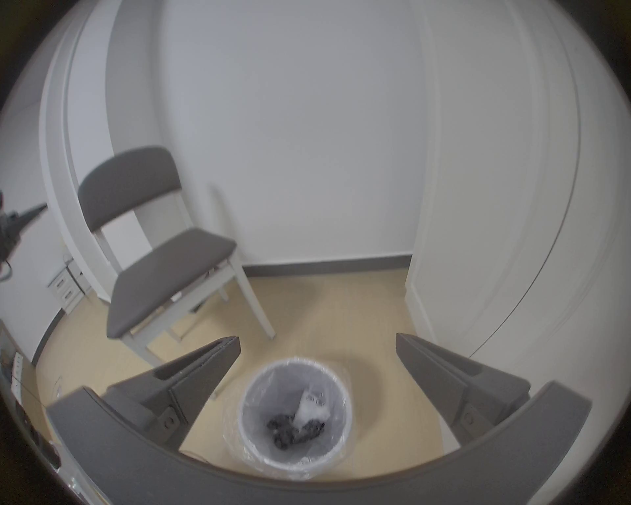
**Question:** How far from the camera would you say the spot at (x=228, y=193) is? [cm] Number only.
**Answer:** 70.5

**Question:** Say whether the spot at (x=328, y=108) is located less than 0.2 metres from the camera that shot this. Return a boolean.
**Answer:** false

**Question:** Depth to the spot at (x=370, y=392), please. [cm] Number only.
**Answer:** 43.7

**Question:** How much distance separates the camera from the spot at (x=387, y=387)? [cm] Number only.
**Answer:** 43.6

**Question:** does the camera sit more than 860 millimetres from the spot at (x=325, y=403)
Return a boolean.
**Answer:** false

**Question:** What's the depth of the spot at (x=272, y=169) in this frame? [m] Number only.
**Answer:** 0.638

